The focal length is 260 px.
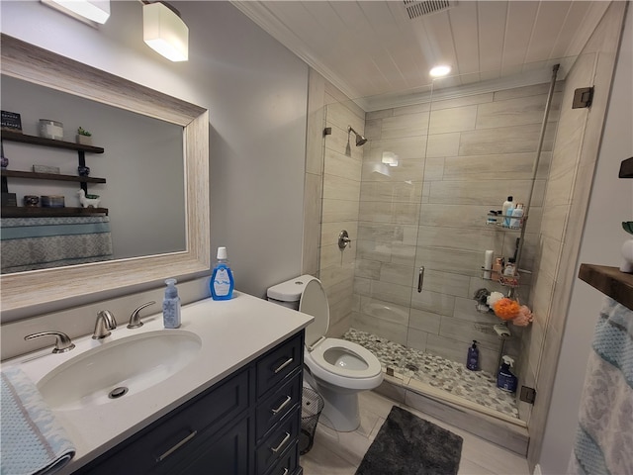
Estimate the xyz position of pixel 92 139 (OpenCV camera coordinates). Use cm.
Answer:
(-78, -34, 91)

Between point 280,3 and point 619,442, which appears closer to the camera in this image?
point 619,442

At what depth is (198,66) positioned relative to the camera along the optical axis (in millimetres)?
1148

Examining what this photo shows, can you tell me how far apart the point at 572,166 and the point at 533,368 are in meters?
1.21

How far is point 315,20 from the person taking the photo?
4.67ft

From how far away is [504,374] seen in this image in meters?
2.00

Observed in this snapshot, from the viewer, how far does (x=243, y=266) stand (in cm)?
148

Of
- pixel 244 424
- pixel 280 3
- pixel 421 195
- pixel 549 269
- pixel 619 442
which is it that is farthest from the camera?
pixel 421 195

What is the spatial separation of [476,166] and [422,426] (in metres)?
1.97

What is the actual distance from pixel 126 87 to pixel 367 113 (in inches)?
81.3

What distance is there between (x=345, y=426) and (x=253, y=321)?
1.13 meters

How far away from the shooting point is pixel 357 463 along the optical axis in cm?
146

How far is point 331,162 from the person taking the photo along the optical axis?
2.19 metres

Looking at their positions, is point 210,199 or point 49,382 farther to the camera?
point 210,199

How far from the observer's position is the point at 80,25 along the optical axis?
81 cm

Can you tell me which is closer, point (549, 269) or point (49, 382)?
point (49, 382)

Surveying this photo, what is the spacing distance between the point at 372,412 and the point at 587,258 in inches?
61.3

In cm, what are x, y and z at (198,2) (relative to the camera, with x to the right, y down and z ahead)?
(-51, -102, 112)

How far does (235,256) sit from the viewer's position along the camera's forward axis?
1.42m

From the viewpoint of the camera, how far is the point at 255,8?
52.4 inches

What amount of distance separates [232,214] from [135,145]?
502mm

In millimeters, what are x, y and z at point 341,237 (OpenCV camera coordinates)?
(238, 5, 2453)

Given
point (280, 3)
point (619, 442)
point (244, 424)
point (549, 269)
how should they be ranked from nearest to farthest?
point (619, 442)
point (244, 424)
point (280, 3)
point (549, 269)
